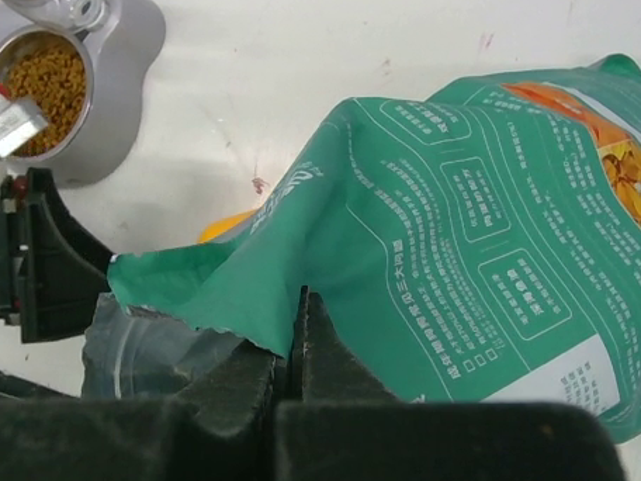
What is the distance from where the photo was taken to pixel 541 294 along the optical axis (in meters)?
0.191

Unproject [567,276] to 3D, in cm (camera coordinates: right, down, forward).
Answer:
(8.9, 1.3, 19.8)

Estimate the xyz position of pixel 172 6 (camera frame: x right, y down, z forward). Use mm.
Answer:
(-145, -229, 533)

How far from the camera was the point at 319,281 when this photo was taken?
156mm

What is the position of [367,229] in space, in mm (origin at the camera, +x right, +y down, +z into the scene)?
(15, -3, 170)

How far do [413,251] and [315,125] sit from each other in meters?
0.325

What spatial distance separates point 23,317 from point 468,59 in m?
0.385

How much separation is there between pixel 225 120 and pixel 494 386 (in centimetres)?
39.6

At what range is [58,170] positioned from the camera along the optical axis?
1.680 ft

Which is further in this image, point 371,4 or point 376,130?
point 371,4

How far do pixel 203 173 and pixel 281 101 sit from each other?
0.322ft

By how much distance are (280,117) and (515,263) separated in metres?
0.339

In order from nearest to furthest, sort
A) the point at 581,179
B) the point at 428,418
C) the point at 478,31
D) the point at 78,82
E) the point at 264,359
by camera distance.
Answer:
the point at 428,418 → the point at 264,359 → the point at 581,179 → the point at 478,31 → the point at 78,82

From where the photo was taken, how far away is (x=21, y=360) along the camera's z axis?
21.65 inches

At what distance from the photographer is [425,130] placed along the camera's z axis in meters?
0.202

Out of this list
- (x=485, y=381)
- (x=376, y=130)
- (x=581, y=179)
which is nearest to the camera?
(x=485, y=381)

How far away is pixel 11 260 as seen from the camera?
353 mm

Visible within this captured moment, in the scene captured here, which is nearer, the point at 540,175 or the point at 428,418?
the point at 428,418

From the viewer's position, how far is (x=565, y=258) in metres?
0.201

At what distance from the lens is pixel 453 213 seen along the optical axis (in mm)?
190

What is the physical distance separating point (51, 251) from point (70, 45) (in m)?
0.254

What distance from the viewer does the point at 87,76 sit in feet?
1.603

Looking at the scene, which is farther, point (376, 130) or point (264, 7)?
point (264, 7)
